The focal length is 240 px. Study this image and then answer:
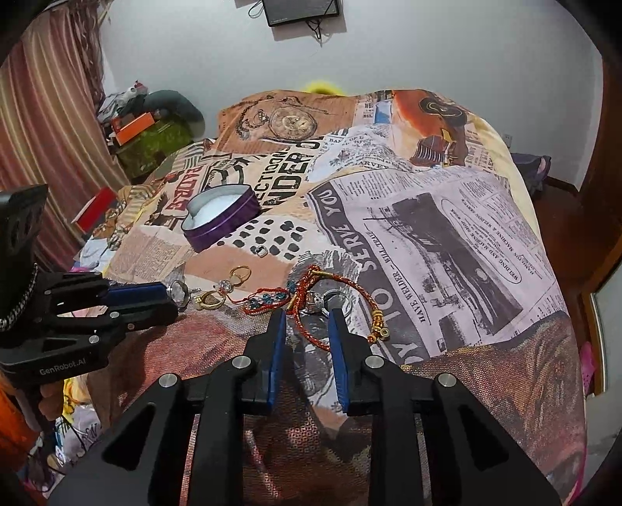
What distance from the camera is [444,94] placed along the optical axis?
38.21 inches

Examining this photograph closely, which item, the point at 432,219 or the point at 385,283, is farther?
the point at 432,219

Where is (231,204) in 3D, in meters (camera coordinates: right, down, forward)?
(-0.083, -0.061, 0.264)

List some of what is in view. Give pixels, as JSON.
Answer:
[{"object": "red-gold bracelet", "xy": [341, 308]}]

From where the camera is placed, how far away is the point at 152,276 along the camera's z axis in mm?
258

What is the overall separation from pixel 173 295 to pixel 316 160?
276 mm

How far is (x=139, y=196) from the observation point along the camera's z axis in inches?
32.57

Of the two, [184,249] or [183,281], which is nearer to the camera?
[183,281]

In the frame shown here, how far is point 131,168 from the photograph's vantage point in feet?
4.512

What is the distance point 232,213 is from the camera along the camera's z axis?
0.268 meters

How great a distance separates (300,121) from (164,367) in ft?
2.112

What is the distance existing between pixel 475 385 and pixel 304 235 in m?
0.178

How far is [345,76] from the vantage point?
108.1cm

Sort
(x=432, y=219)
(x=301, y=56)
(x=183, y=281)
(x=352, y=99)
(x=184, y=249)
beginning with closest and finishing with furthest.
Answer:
1. (x=183, y=281)
2. (x=432, y=219)
3. (x=184, y=249)
4. (x=352, y=99)
5. (x=301, y=56)

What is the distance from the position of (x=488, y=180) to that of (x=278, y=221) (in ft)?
1.013

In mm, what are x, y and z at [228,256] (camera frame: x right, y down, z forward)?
(-66, -1, 209)

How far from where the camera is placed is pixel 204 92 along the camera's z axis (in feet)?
4.244

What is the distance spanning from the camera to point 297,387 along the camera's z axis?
10.7 cm
